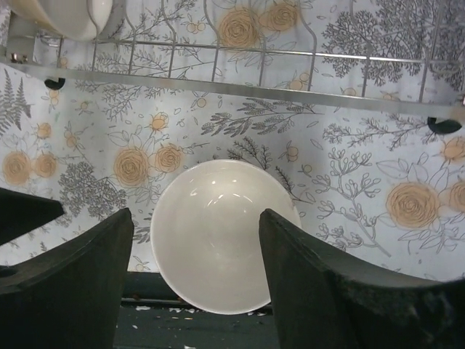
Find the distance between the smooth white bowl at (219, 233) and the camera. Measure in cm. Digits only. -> 30.2
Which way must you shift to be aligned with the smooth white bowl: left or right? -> right
